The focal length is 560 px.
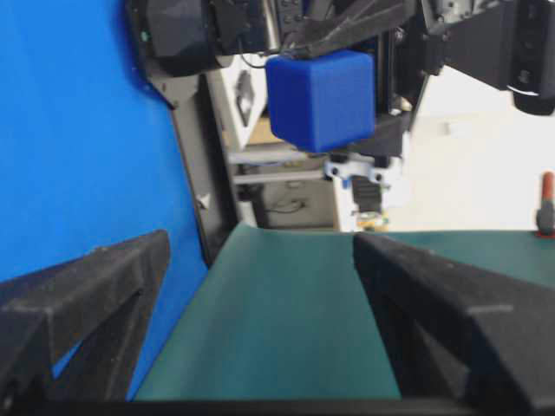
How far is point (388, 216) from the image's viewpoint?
10.954 ft

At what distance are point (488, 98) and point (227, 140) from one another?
7.550 ft

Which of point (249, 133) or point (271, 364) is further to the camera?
point (249, 133)

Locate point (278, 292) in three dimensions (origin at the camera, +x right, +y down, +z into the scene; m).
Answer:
(0.007, 0.112, 0.815)

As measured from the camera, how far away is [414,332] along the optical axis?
0.128 meters

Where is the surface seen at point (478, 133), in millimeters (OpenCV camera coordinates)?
(1128, -450, 3112)

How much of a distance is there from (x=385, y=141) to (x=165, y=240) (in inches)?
8.02

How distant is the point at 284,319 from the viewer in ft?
2.493

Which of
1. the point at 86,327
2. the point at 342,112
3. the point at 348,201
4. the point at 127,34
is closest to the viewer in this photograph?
the point at 86,327

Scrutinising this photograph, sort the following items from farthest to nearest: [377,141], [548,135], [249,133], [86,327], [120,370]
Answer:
[548,135]
[249,133]
[377,141]
[120,370]
[86,327]

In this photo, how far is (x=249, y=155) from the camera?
2.731 m

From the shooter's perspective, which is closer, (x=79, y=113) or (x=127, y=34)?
(x=79, y=113)

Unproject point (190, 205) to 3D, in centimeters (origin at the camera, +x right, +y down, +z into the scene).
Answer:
(-12.0, -1.4, 80.7)

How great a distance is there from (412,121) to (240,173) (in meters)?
2.478

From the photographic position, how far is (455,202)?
321.6cm

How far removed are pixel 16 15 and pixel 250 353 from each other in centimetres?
45.1

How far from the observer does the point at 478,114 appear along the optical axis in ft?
10.144

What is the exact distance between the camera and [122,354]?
0.123 metres

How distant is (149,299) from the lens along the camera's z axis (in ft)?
0.452

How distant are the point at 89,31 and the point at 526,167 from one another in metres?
2.956

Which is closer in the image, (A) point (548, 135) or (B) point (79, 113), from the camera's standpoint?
(B) point (79, 113)

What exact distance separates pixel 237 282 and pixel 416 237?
29.4 cm

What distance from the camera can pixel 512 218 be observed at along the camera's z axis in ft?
10.371
